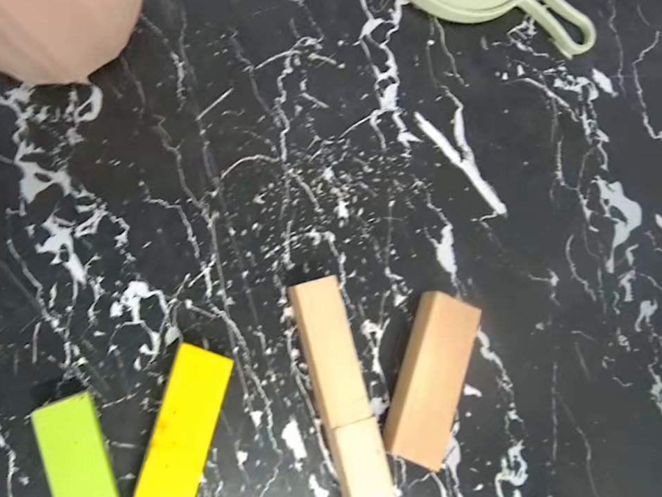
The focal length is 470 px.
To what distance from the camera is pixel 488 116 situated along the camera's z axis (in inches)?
13.78

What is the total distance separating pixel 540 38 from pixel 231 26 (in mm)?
210

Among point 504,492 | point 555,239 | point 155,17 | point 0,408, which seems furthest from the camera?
point 555,239

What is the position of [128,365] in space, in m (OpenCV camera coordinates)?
(-0.110, 0.060, 0.235)

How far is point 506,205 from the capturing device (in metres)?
0.343

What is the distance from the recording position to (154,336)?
24.3 cm

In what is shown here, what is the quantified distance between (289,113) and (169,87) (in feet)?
0.246

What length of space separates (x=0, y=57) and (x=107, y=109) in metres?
0.063

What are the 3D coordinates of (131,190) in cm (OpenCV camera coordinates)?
(-11.4, -3.2, 25.1)

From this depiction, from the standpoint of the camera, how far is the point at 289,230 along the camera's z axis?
0.285m

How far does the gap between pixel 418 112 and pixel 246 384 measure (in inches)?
7.62

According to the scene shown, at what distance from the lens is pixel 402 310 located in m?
0.305

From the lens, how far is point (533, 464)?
0.319 meters

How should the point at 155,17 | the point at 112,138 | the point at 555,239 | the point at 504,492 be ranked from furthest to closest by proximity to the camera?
1. the point at 555,239
2. the point at 504,492
3. the point at 155,17
4. the point at 112,138

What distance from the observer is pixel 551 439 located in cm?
32.7

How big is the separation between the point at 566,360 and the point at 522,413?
0.141 ft

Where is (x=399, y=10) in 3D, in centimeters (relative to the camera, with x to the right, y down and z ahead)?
(3.8, -14.4, 33.9)

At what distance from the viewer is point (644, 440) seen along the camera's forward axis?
35.0cm

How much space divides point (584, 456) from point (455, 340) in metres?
0.110

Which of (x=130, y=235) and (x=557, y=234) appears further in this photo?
(x=557, y=234)

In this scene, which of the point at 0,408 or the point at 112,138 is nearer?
the point at 0,408

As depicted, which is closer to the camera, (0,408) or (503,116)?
(0,408)

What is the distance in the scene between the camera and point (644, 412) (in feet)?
1.161
